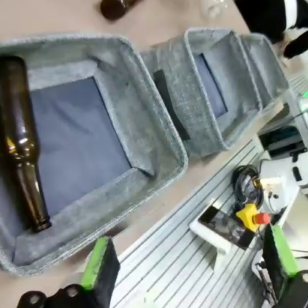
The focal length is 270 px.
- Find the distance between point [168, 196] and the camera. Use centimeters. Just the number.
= 44.8
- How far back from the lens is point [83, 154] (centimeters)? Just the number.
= 36.6
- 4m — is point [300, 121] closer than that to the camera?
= Yes
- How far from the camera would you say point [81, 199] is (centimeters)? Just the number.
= 34.5
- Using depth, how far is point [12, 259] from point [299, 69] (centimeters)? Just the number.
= 263.1
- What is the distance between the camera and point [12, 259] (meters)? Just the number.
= 0.247
